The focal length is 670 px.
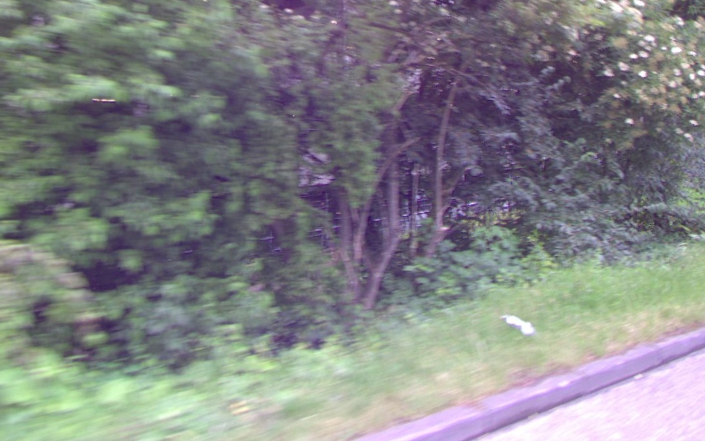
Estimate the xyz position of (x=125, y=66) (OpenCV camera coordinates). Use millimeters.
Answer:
(-1673, -1089, 4674)

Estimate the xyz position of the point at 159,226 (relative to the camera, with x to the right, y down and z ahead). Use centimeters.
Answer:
(-167, 6, 561)

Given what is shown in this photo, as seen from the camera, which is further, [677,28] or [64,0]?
[677,28]

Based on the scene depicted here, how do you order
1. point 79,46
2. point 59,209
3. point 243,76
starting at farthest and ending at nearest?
1. point 243,76
2. point 59,209
3. point 79,46

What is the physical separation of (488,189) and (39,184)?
5.99 meters

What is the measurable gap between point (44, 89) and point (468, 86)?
18.6ft

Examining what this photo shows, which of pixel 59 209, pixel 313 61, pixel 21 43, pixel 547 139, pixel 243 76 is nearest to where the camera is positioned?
pixel 21 43

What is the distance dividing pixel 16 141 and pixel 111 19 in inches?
49.8

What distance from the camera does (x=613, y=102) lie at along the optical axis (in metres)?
9.34

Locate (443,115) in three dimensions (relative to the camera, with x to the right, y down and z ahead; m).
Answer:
(1.22, -1.41, 9.39)

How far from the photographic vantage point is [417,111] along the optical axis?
892 centimetres

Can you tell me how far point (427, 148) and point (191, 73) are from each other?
4219 millimetres

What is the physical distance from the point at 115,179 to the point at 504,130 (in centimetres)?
517

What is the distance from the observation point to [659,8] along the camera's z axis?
9171 millimetres

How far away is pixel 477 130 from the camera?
9.88 meters

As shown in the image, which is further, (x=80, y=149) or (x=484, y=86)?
(x=484, y=86)

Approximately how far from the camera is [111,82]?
4.09 metres

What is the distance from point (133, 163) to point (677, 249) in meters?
7.70

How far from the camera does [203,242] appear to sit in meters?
6.66

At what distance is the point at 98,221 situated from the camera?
5531mm

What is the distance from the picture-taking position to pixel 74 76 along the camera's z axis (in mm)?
4523

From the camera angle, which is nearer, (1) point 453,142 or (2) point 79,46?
(2) point 79,46

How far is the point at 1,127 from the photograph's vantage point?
16.7 feet
